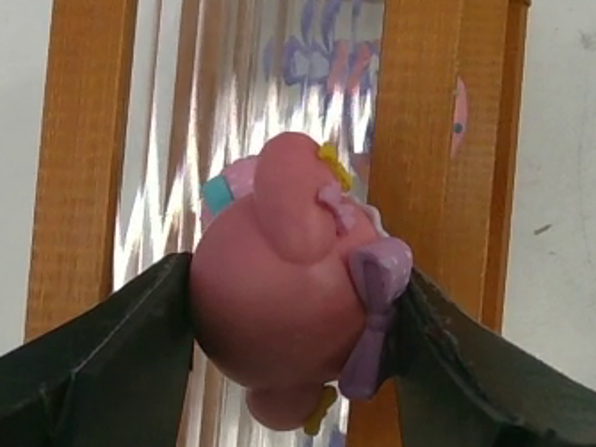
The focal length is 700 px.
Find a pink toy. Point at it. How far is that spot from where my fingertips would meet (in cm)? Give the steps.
Where the fingertips would meet: pixel (291, 277), depth ~ 14.9 cm
Pink toy: pixel (301, 276), depth ~ 12.8 cm
Forward = object depth - fingertip depth = 12.8 - 14.9 = -2.1 cm
Right of the fingertips ~ 0.3 cm
Down from the fingertips ~ -0.3 cm
Distance = sqrt(forward**2 + right**2 + down**2) = sqrt((-2.1)**2 + 0.3**2 + (-0.3)**2) = 2.1 cm
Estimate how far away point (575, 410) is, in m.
0.073
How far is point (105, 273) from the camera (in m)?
0.180
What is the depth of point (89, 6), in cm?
17.9
